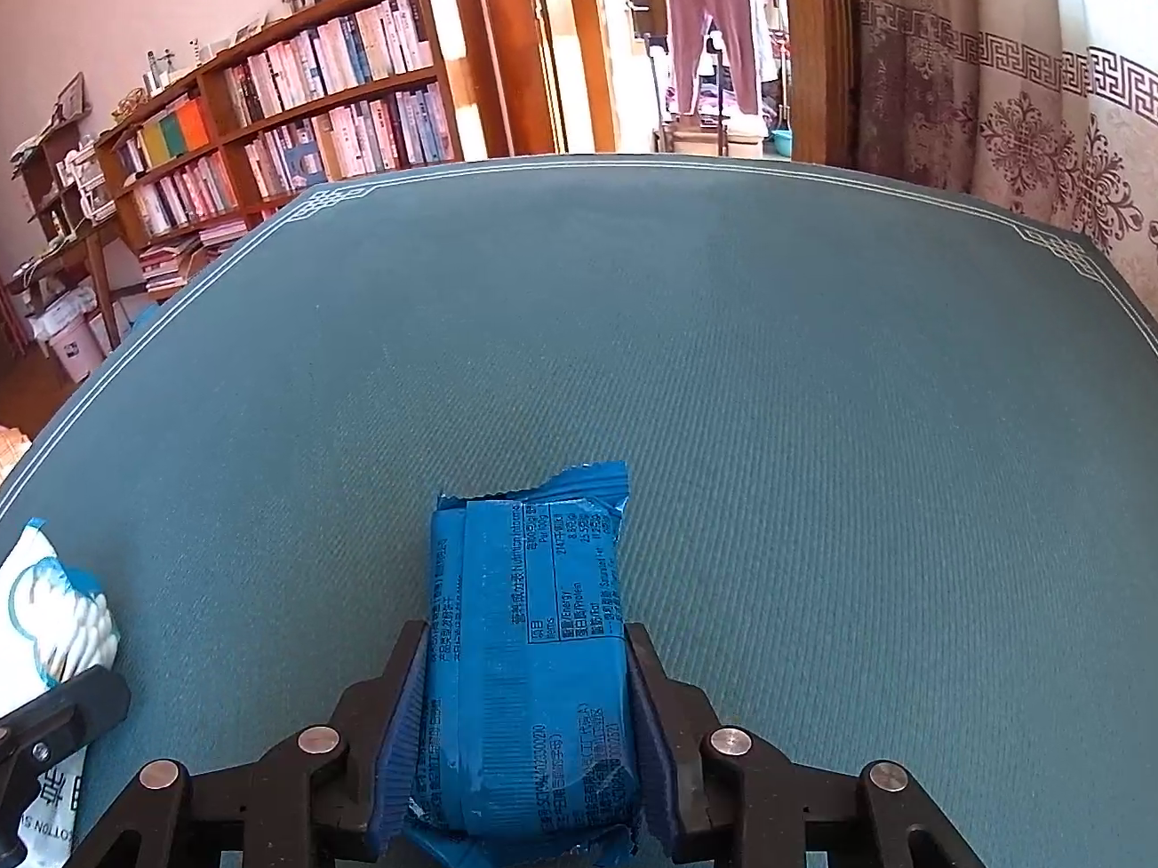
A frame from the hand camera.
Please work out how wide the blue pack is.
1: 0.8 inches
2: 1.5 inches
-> 2: 1.5 inches
